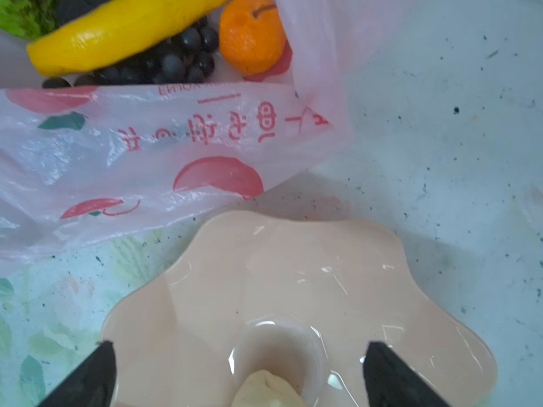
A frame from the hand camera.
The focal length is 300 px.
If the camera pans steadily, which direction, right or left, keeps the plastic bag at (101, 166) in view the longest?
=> Left.
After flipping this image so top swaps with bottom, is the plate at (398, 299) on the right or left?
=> Right.
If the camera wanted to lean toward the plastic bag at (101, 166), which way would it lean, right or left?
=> Left.
